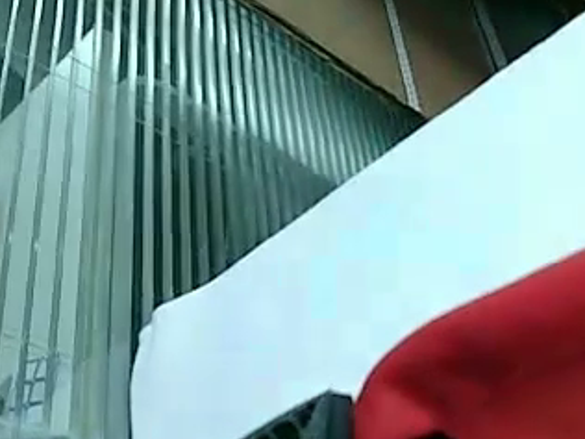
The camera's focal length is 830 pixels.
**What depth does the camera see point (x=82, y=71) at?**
109.8 centimeters

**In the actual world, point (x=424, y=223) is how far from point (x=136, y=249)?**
49.9 centimeters

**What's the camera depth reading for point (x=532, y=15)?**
197.8 centimeters

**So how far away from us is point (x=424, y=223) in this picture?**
54.2 centimeters

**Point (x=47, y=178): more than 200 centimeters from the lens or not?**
no

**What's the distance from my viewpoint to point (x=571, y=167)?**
47.4 centimeters

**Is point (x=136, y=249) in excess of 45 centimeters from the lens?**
yes

